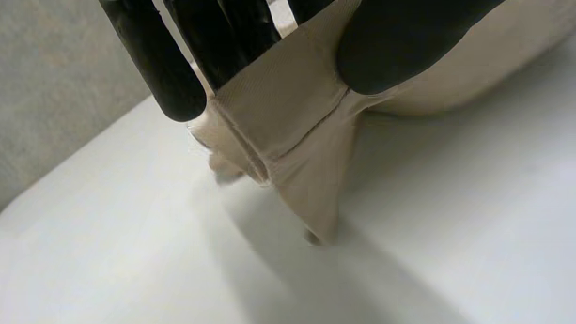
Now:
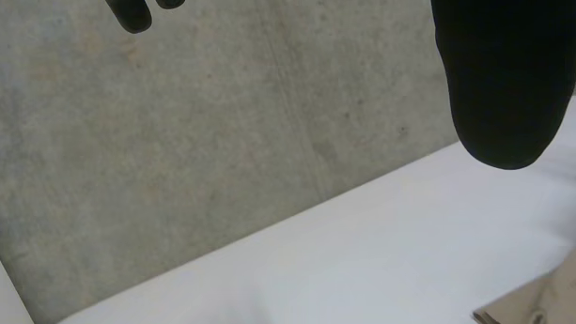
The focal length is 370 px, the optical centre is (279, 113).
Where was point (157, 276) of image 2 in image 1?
[93, 138]
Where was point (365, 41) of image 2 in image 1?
out of view
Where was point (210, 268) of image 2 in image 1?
[142, 113]
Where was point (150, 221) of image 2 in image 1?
[63, 85]
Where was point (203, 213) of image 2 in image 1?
[118, 65]
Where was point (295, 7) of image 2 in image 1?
out of view
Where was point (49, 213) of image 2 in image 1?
out of view
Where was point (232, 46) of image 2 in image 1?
out of view
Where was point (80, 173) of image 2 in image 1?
out of view
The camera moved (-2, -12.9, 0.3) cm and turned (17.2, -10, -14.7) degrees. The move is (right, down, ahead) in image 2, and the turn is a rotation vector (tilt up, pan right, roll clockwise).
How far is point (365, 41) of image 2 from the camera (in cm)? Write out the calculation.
In image 1: out of view, so can't triangulate
Depth by eye ≈ 74.9 cm
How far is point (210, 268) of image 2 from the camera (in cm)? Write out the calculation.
In image 1: (142, 113)
Lens distortion: small
Corrected for the turn = (142, 113) rotated by (-17.2, 10, 14.7) degrees = (198, 197)
Shift in y = 197 - 268 = -71 px
Pixels from centre = 197 - 113 = 84 px
Depth = (focal length · move down - pixels from centre · move ahead) / shift = (370 · (-12.9) - 84 · 0.3) / (-71) = (-4773 - 25.2) / (-71) = -4798.2 / (-71) = 67.6 cm
